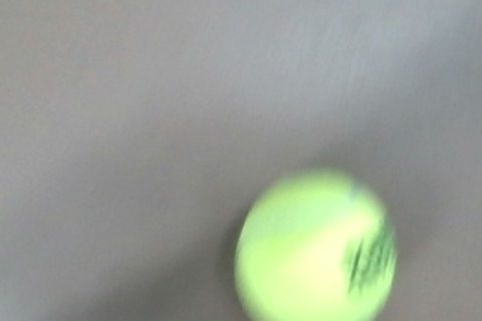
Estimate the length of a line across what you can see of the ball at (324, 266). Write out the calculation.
Actual size ≈ 6.9 cm
Edge pixels: (248, 215), (383, 305)
Size in the image = √((383 − 248)² + (305 − 215)²) = 162 px
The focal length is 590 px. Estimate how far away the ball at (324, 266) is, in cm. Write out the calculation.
Depth = focal length × actual size / size in the image = 590 × 6.9 / 162 = 25.1 cm
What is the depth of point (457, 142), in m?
0.279
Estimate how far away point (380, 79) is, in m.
0.276
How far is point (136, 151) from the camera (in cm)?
28.5
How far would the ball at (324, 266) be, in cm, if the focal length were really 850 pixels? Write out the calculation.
Depth = focal length × actual size / size in the image = 850 × 6.9 / 162 = 36.2 cm
